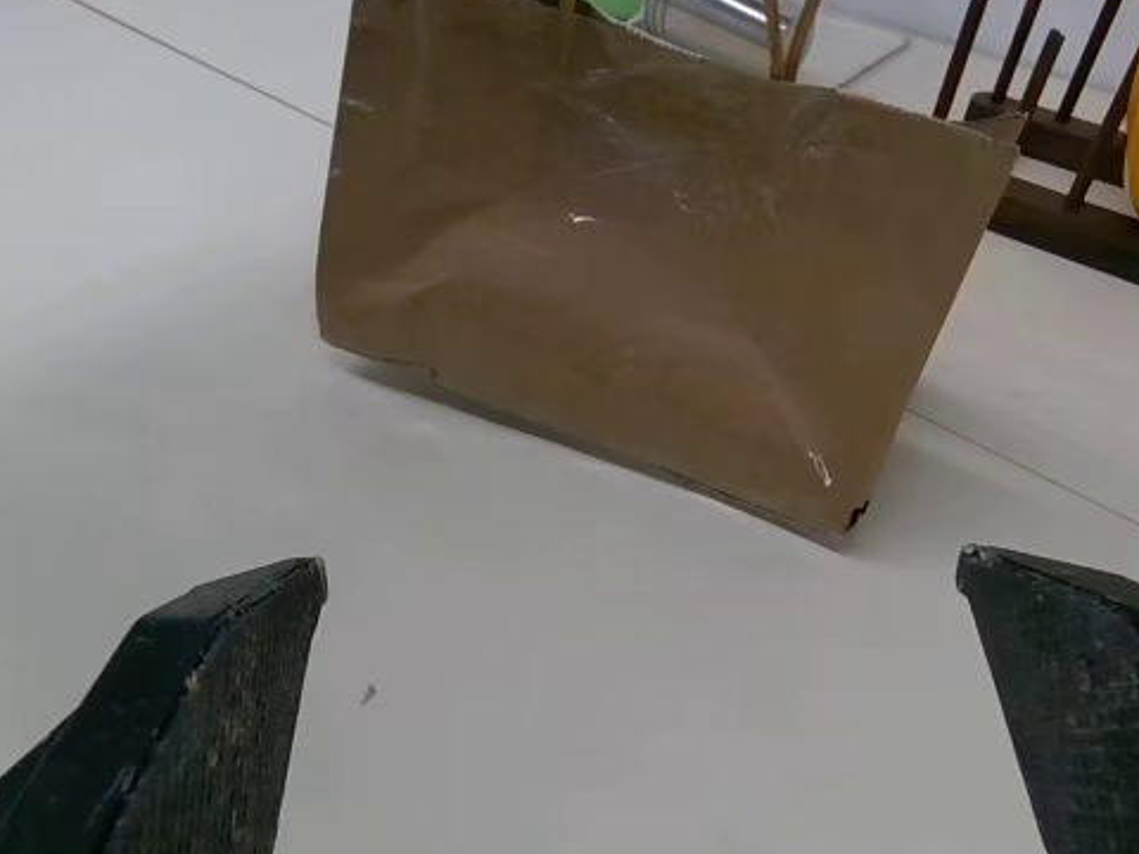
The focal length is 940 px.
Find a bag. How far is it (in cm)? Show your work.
Location: (651, 314)
Edge pixels: (331, 161), (932, 344)
Span in the image = √((932 − 331)² + (344 − 161)²) = 628 px
Real span ≈ 19.1 cm
Distance = focal length × real span ÷ span in the image = 940 × 19.1 ÷ 628 = 28.6 cm
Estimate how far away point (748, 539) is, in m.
0.30
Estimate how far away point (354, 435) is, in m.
0.32
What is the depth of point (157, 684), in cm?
6.9
